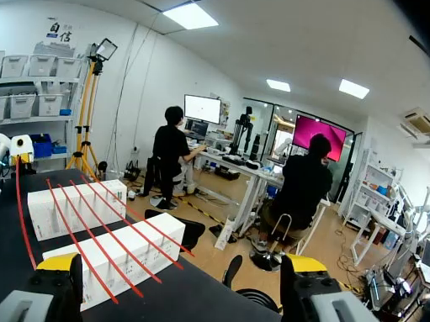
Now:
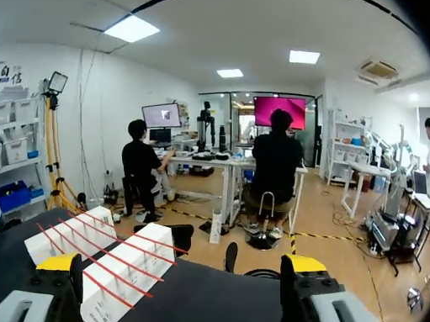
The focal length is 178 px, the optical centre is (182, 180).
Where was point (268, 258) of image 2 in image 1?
[267, 280]
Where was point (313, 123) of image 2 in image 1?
[346, 158]
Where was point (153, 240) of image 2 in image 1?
[163, 233]
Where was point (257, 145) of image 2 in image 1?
[288, 164]
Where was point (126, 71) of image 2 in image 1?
[178, 56]
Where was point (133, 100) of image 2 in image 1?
[178, 86]
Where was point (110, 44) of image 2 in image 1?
[166, 26]
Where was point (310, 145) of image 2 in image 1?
[337, 180]
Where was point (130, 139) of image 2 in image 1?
[165, 123]
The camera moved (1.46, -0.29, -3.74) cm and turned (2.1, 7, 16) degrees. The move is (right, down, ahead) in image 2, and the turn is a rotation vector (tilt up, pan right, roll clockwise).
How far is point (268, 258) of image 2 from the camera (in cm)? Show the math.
Match in image 1: (267, 280)
Lens distortion: too large to triangulate
Depth ≈ 138.7 cm
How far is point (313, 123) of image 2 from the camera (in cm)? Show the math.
Match in image 1: (346, 158)
Lens distortion: too large to triangulate
Depth ≈ 422.1 cm
